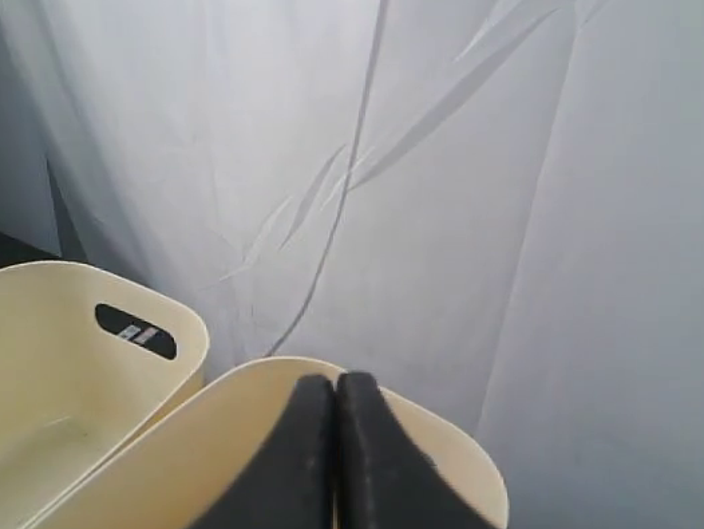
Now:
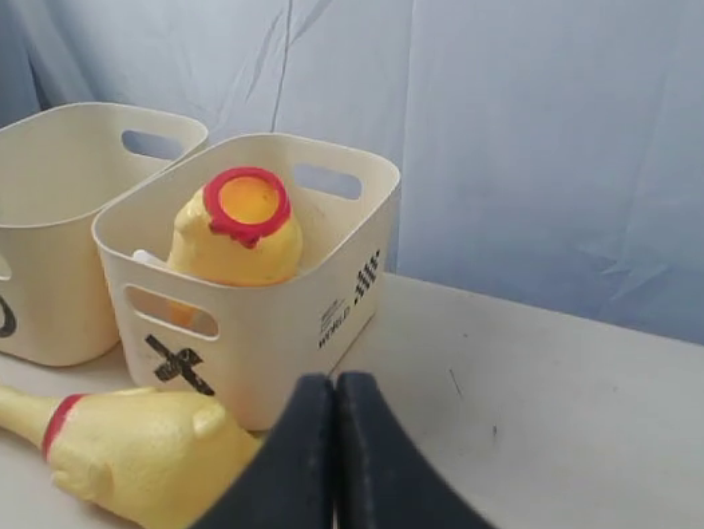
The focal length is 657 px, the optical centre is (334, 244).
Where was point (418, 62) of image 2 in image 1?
[538, 249]
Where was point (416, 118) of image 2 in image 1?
[524, 321]
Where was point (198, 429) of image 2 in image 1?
out of view
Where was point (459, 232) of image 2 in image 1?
[566, 479]
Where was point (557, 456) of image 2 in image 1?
out of view
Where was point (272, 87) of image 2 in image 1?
[319, 236]
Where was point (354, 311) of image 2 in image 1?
out of view
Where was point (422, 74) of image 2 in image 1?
[541, 266]
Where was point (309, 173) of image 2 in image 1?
hidden
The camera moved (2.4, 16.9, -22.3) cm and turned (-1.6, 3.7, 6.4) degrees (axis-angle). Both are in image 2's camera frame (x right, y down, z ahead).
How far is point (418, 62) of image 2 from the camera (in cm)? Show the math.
Match in image 1: (538, 249)
Lens distortion: small
Corrected for the turn = (538, 249) rotated by (1.6, -3.7, -6.4) degrees = (491, 211)
Shift in y = 211 - 62 = 149 px
Pixels from centre = 211 - 244 = -33 px
Depth = (focal length × move down - pixels from centre × move ahead) / shift = (657 × 16.9 - (-33) × (-22.3)) / 149 = (11103.3 - 735.9) / 149 = 10367.4 / 149 = 69.6 cm
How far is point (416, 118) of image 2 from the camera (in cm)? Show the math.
Match in image 1: (524, 321)
Lens distortion: small
Corrected for the turn = (524, 321) rotated by (1.6, -3.7, -6.4) degrees = (485, 282)
Shift in y = 282 - 118 = 164 px
Pixels from centre = 282 - 244 = 38 px
Depth = (focal length × move down - pixels from centre × move ahead) / shift = (657 × 16.9 - 38 × (-22.3)) / 164 = (11103.3 - (-847.4)) / 164 = 11950.7 / 164 = 72.9 cm
